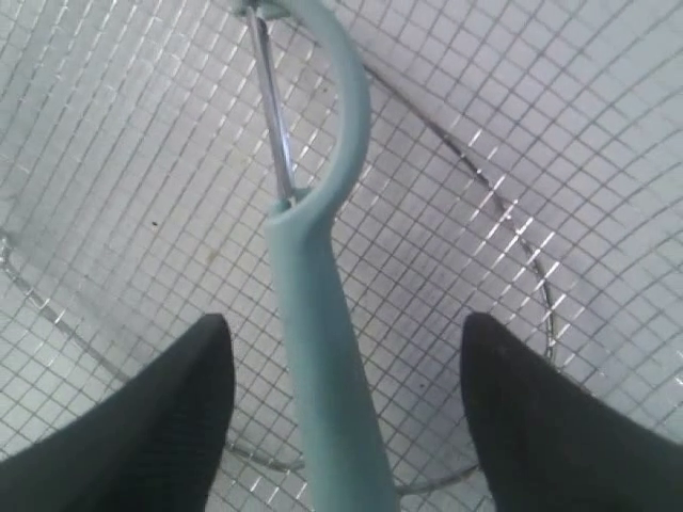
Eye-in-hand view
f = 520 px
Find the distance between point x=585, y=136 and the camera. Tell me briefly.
Around 14.6 cm.

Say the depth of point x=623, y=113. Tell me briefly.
About 14.5 cm.

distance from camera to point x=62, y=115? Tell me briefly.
Point x=62, y=115 sits about 17.1 cm away.

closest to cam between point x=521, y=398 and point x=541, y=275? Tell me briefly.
Closer: point x=521, y=398

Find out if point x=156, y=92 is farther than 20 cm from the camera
No.

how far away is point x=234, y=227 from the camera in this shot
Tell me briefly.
That's 16.5 cm.

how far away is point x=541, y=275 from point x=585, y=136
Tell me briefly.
4.1 cm

